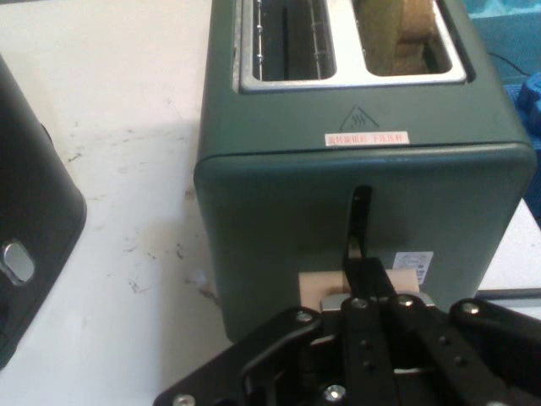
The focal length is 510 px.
foreground pick, the small white sticker located at <367, 138> vs the spot at pixel <484, 263> = small white sticker located at <367, 138>
farther target (the spot at pixel <8, 117>, the dark green two-slot metal toaster located at <355, 161>) = spot at pixel <8, 117>
the small white sticker located at <367, 138>–the dark green two-slot metal toaster located at <355, 161> distance (cm) = 1
range to the triangular hot-surface warning sign located at <363, 116> (cm) = 19
depth to the spot at pixel <303, 164> (cm) = 18
proximity winner the spot at pixel <68, 227> vs the spot at pixel <27, 389> = spot at pixel <27, 389>
the spot at pixel <463, 81> depth estimate (cm) = 21
